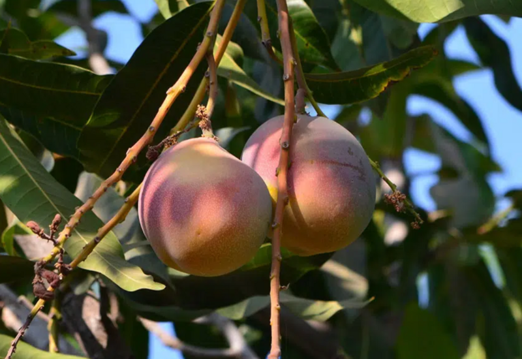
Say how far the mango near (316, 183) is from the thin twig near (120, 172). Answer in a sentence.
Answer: They're about 0.114 m apart.
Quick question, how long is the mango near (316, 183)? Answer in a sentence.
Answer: I'd say 0.086 m.
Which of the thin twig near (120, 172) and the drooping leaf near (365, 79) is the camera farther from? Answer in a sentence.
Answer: The drooping leaf lies farther out.
